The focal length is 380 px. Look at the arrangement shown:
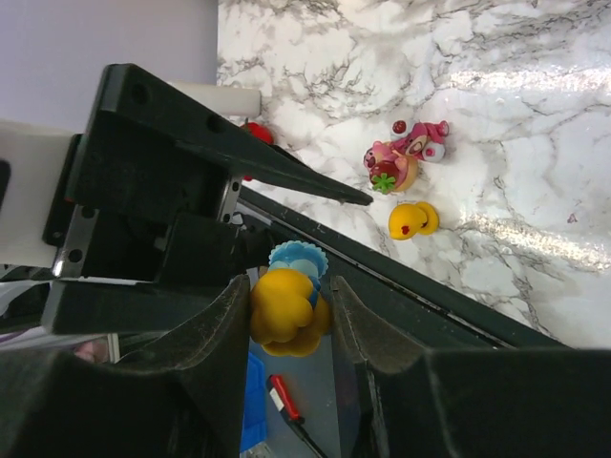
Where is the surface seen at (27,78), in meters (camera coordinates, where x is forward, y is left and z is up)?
(0.622, 0.472, 0.256)

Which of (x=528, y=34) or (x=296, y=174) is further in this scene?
(x=528, y=34)

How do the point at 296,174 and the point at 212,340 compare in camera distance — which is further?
the point at 296,174

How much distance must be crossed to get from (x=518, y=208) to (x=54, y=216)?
0.354m

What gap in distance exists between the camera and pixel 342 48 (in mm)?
490

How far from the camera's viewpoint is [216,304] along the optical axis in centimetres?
10.6

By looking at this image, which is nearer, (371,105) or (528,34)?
(528,34)

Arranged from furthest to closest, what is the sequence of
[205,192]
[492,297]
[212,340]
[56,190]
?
[492,297]
[205,192]
[56,190]
[212,340]

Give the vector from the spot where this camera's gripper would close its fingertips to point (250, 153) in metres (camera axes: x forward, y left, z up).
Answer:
(0.021, 0.020, 0.055)

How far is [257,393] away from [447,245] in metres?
0.358

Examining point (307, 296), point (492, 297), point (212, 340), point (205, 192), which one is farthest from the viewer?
point (492, 297)

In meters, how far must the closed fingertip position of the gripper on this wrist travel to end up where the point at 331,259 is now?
0.419

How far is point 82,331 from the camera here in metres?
0.147

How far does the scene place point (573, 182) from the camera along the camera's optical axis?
306 mm

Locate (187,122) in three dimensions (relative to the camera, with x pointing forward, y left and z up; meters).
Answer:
(0.161, 0.052, 0.047)

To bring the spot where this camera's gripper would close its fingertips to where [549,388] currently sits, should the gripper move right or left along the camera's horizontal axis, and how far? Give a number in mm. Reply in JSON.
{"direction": "right", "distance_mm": 27}

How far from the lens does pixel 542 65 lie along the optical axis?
312 mm

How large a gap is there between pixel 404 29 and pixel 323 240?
0.303 metres

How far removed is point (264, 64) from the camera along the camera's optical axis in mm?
632

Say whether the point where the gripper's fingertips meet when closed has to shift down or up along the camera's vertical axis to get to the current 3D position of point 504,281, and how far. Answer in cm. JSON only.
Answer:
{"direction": "down", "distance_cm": 2.9}

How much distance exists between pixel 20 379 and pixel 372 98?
475 mm

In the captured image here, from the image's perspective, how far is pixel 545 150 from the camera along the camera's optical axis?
0.319 m

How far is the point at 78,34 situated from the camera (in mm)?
644

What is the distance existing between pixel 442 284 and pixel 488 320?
6.0cm

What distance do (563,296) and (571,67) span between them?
0.191 meters

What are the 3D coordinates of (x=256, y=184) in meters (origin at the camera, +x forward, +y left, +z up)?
(0.711, 0.098, 0.088)

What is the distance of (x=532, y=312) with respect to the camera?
13.63 inches
